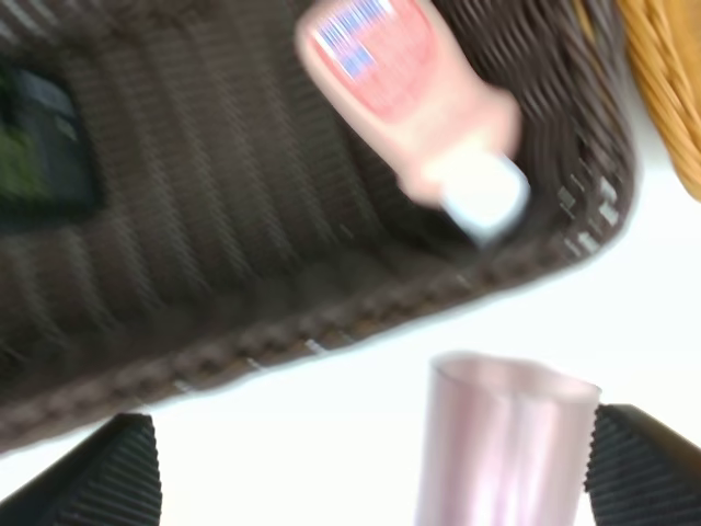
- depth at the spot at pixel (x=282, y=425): 11 inches
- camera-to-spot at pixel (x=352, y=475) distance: 11 inches
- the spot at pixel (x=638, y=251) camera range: 11 inches
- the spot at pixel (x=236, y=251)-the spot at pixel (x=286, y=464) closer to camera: The spot at pixel (x=286, y=464)
